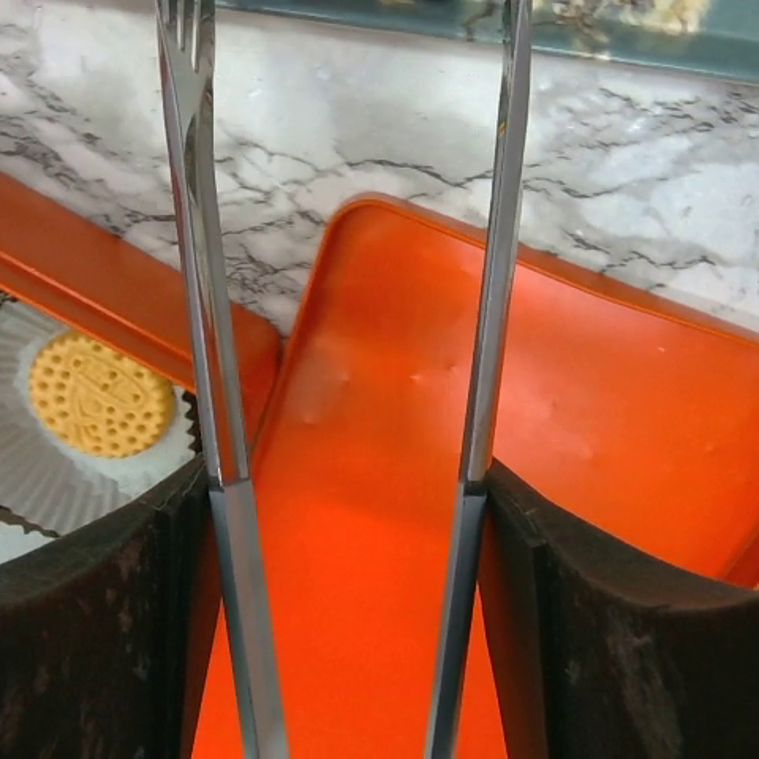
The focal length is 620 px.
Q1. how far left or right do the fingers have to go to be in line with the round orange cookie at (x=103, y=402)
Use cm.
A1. left 8.8

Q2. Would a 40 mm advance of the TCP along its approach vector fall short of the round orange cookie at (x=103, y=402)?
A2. yes

